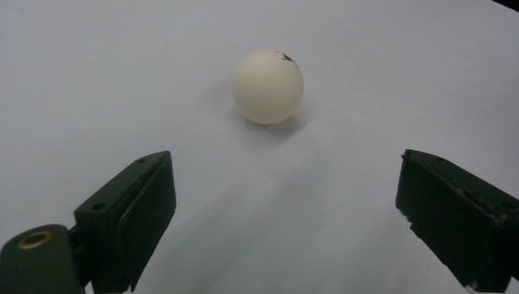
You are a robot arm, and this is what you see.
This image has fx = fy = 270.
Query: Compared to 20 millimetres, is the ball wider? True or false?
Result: True.
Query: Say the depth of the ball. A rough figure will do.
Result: ~130 millimetres.
